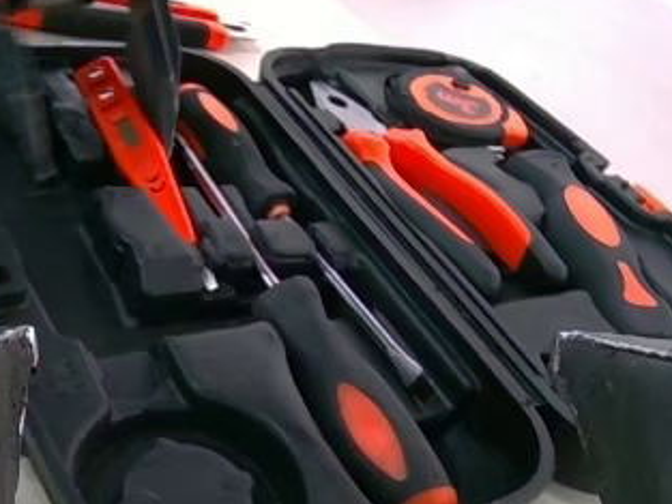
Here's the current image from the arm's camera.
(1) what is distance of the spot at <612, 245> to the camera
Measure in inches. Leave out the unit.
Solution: 13.9
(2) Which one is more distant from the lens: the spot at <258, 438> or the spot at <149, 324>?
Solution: spot at <149, 324>
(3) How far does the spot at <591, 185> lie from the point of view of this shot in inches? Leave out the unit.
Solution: 15.8
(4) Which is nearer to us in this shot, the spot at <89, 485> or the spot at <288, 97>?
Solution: spot at <89, 485>
